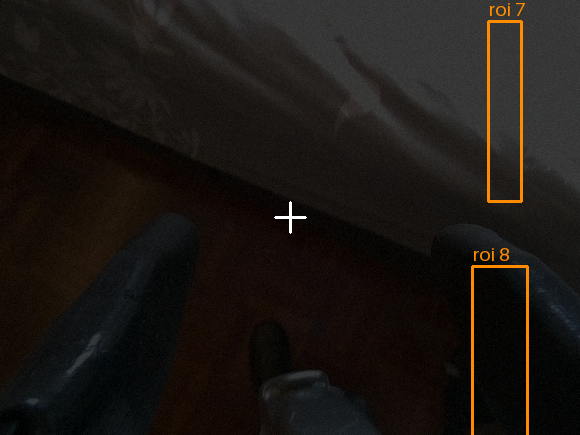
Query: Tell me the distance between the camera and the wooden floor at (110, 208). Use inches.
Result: about 27.2 inches
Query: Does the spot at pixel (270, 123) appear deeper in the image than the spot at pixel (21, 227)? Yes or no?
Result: no
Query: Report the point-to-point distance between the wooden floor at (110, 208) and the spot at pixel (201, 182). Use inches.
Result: about 7.1 inches
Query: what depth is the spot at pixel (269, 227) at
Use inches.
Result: about 27.6 inches
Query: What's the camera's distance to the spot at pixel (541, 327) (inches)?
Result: about 2.4 inches
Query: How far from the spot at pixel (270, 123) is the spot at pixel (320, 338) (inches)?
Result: about 17.6 inches
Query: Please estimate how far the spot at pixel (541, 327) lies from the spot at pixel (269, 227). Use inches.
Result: about 25.4 inches
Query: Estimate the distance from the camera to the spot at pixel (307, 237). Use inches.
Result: about 27.7 inches
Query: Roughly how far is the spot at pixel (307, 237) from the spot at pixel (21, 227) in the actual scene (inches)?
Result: about 21.4 inches
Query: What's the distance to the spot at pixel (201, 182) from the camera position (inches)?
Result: about 27.8 inches
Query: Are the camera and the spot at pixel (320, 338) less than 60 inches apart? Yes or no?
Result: yes
